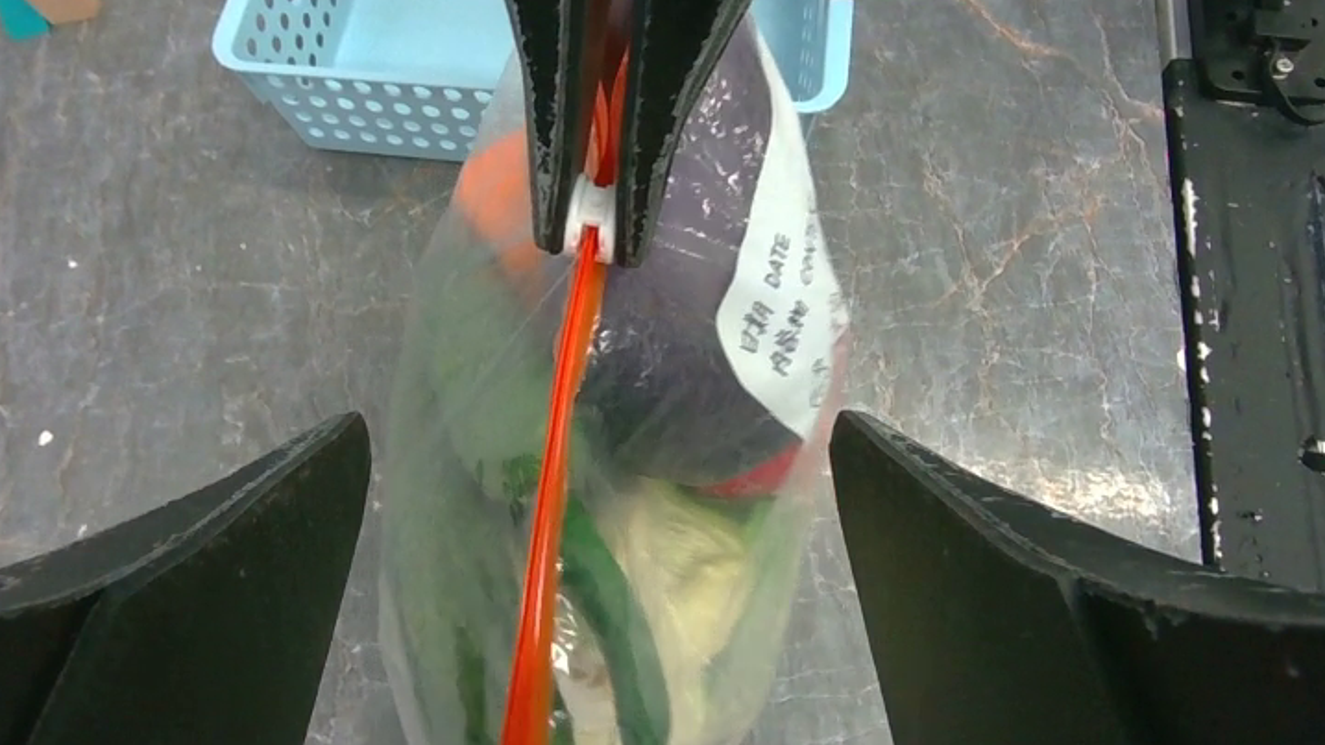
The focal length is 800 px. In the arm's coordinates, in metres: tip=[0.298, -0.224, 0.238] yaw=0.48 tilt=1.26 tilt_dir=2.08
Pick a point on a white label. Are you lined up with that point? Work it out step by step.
White label: pixel (784, 302)
Where the gripper would land if lowered straight down: (611, 459)
Offset right in the picture ≈ 0.039 m
Offset up in the picture ≈ 0.034 m
Picture right, in the arm's axes = (cos(yaw), sin(yaw)) = (cos(0.48), sin(0.48)) = (0.887, 0.462)
Picture up, in the arm's axes = (-sin(yaw), cos(yaw)) = (-0.462, 0.887)
Move = offset right · picture right + offset up · picture up = 0.039 · (0.887, 0.462) + 0.034 · (-0.462, 0.887) = (0.019, 0.048) m
New position = tip + move = (0.298, -0.224) + (0.019, 0.048) = (0.317, -0.176) m
Length of the move = √(0.019² + 0.048²) = 0.052 m
Lined up (within 0.02 m)? 0.052 ≥ 0.02, so no
